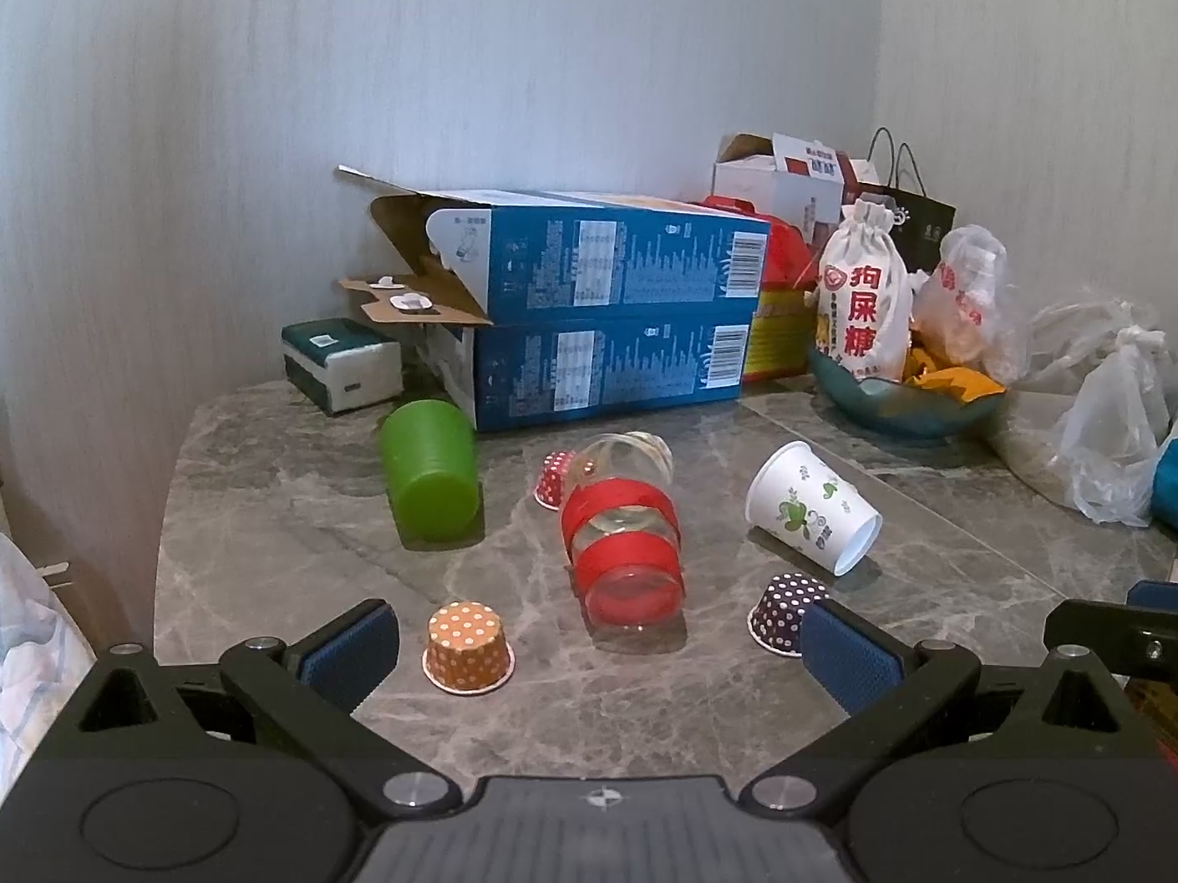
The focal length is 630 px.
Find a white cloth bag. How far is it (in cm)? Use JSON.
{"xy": [865, 297], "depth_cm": 56.8}
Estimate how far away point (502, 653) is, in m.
0.300
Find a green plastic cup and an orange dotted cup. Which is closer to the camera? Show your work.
Green plastic cup: at (429, 448), depth ~ 39.7 cm
Orange dotted cup: at (470, 659), depth ~ 28.5 cm
Comparison: 28.5 < 39.7
Closer: orange dotted cup
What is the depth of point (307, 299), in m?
0.637
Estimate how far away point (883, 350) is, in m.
0.566
